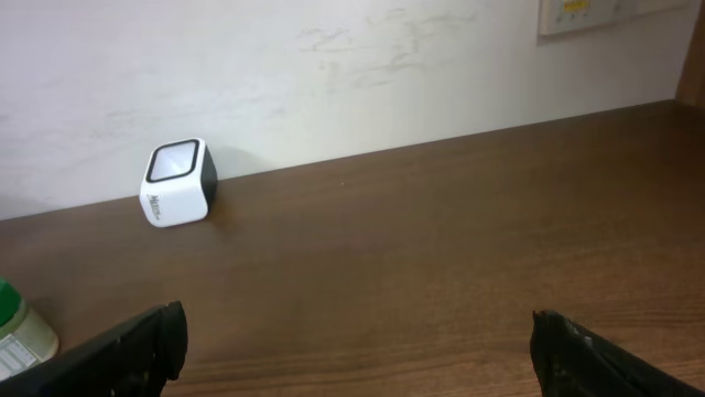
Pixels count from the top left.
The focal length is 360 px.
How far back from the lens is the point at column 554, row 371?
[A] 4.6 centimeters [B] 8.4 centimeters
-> [B]
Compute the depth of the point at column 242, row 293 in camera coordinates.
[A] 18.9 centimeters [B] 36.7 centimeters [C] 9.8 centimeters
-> [B]
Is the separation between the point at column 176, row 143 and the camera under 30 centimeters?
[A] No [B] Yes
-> [A]
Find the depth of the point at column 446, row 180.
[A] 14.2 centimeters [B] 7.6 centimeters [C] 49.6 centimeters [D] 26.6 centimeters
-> [C]
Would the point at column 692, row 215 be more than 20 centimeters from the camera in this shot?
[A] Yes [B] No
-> [A]
